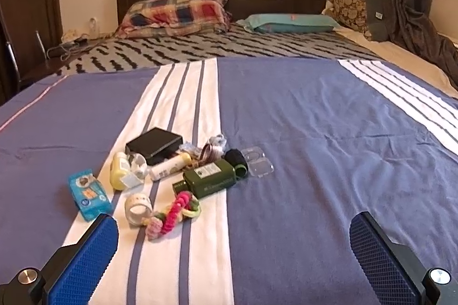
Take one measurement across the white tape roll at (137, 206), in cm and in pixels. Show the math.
Actual span ≈ 3.6 cm
Opposite edges: (134, 193), (142, 223)
Span in pixels = √((142 − 134)² + (223 − 193)²) = 31 px
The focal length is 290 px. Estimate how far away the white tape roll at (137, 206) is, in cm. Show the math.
Distance = focal length × actual span / span in pixels = 290 × 3.6 / 31 = 33.7 cm
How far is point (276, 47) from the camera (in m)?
1.22
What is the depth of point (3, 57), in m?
1.26
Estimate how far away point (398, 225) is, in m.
0.30
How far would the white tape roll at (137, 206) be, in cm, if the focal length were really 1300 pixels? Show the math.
Distance = focal length × actual span / span in pixels = 1300 × 3.6 / 31 = 151.0 cm
